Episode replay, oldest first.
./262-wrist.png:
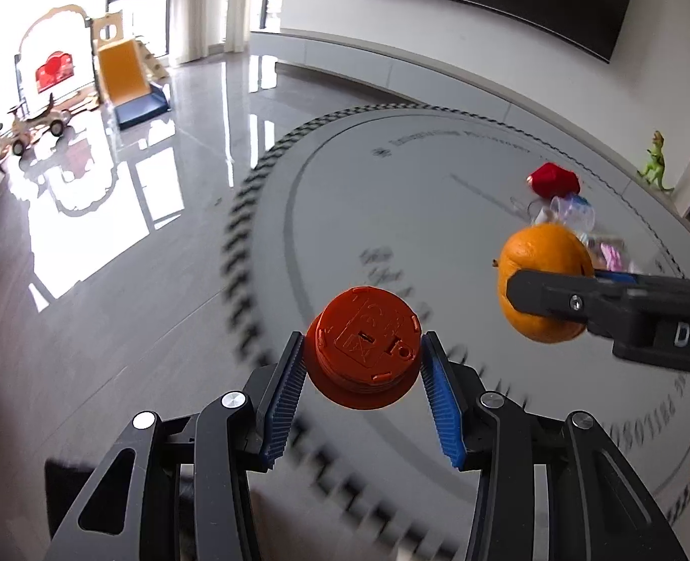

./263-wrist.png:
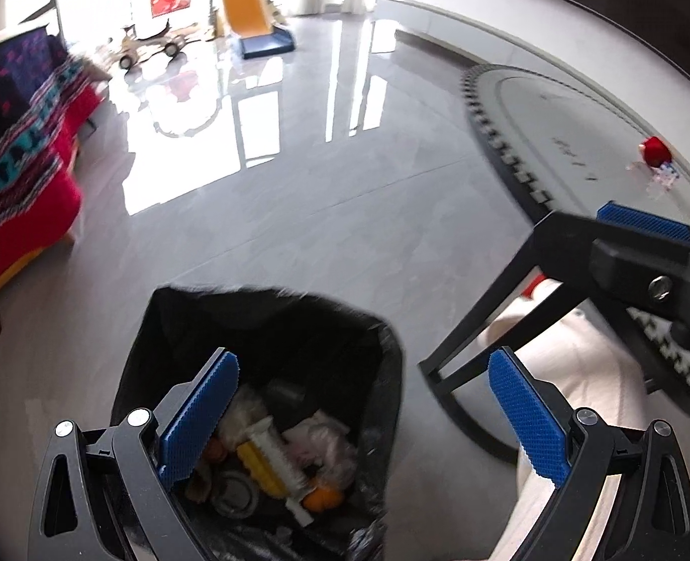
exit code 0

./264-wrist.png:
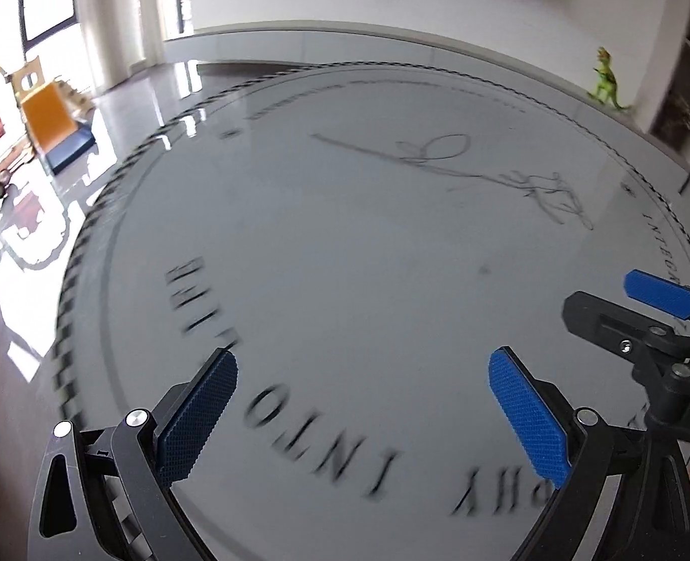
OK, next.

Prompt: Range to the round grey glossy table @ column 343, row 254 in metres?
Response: 0.203 m or so.

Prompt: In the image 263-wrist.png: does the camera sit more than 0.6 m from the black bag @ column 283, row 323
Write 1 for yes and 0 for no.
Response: 0

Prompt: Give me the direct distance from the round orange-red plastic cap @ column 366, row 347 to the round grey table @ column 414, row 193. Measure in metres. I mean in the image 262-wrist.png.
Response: My estimate is 0.265 m.

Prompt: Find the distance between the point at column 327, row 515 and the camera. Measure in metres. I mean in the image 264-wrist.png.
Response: The depth is 0.112 m.

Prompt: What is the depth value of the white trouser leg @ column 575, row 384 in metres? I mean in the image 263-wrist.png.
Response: Somewhere near 0.251 m.

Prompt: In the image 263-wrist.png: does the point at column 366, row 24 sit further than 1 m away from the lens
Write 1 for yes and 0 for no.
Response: 1

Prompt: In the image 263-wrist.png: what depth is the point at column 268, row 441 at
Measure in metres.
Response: That's 0.409 m.

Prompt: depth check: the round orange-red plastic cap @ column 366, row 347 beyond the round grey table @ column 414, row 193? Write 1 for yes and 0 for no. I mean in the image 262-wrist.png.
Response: 0

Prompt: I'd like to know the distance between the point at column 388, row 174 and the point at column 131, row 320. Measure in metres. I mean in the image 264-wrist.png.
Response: I'd say 0.233 m.

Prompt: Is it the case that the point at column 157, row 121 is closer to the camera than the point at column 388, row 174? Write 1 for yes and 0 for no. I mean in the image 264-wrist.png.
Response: 0

